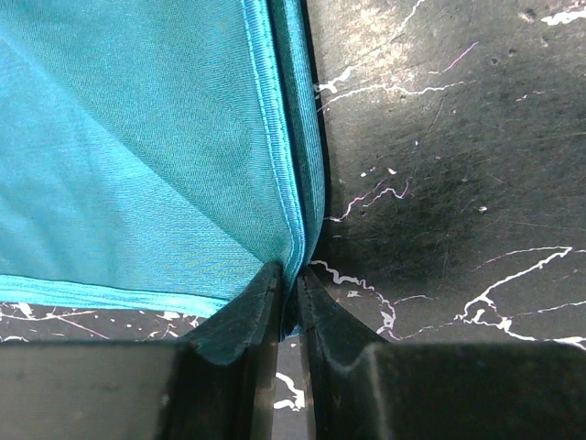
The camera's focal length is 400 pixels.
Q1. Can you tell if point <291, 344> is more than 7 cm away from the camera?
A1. Yes.

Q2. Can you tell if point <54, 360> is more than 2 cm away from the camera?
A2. Yes.

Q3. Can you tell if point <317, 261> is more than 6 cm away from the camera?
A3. Yes.

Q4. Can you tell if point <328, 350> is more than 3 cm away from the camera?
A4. Yes.

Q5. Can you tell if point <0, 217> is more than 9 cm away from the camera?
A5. Yes.

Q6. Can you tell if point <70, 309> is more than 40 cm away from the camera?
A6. No.

